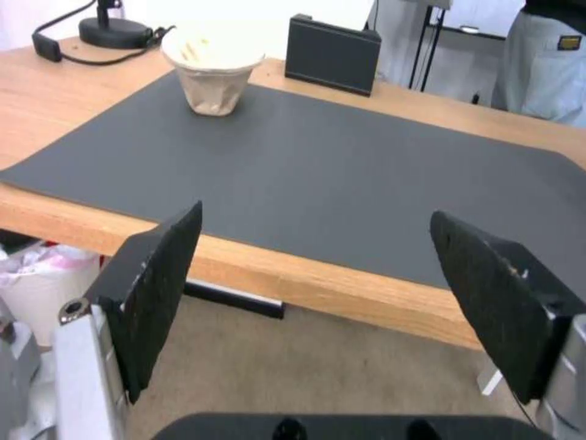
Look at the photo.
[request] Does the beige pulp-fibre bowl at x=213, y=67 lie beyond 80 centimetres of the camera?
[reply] no
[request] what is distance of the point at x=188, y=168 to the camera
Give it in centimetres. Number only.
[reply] 32.0
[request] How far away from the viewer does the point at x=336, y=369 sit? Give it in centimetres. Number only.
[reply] 119.4
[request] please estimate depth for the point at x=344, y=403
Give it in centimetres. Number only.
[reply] 110.4
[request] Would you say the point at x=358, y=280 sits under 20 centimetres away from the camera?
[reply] no
